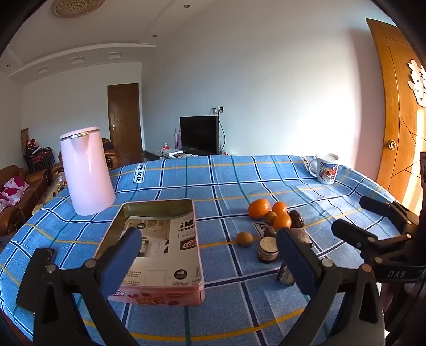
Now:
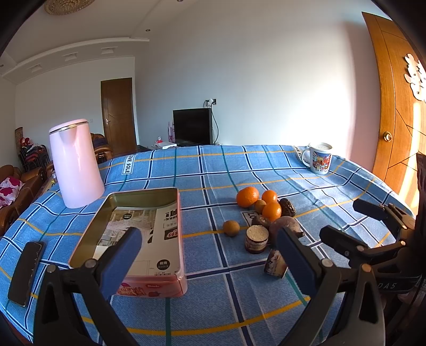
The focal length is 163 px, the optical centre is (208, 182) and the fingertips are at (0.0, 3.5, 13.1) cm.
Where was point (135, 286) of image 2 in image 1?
[156, 296]
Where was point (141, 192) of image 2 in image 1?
[155, 202]
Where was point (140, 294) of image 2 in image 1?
[160, 303]
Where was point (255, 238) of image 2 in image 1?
[268, 249]
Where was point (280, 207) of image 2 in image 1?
[290, 219]
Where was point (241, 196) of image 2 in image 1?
[253, 207]
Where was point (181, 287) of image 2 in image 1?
[201, 295]
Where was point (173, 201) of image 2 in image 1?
[187, 212]
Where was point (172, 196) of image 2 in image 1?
[186, 206]
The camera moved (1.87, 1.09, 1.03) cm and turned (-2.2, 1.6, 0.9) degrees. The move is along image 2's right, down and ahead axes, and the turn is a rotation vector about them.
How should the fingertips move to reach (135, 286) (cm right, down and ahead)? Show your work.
Same point in image 1: (156, 296)
Lens distortion: too large to triangulate
Depth ≈ 13.8 cm
Right of the camera ≈ -7.9 cm
Down from the camera ≈ 11.4 cm
Offset = (right, down, depth) - fingertips = (-7.9, 11.4, 13.8) - (0.0, 3.5, 13.1) = (-7.9, 7.9, 0.7) cm
Would the fingertips close on that exact spot? no
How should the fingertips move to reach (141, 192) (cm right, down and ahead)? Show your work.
Same point in image 1: (155, 202)
Lens distortion: small
With the camera's turn undone = (155, 202) rotated by (2.2, -1.6, -0.9) degrees = (150, 197)
Disparity in x = 150 - 141 = 9 px, too small to triangulate
Depth ≈ 30.6 cm
Right of the camera ≈ -13.4 cm
Down from the camera ≈ 2.0 cm
Offset = (right, down, depth) - fingertips = (-13.4, 2.0, 30.6) - (0.0, 3.5, 13.1) = (-13.4, -1.5, 17.5) cm
Would the fingertips close on that exact spot? no
